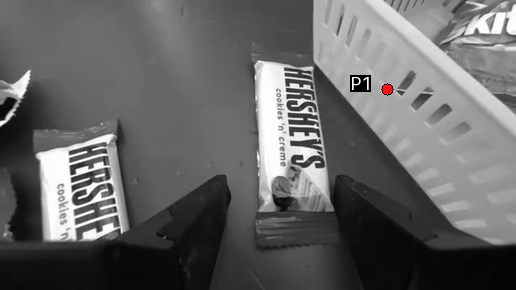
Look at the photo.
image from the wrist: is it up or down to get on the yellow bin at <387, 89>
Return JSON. {"result": "up"}
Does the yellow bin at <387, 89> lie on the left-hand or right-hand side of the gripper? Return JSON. {"result": "right"}
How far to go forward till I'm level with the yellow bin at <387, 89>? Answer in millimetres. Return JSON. {"result_mm": 7}
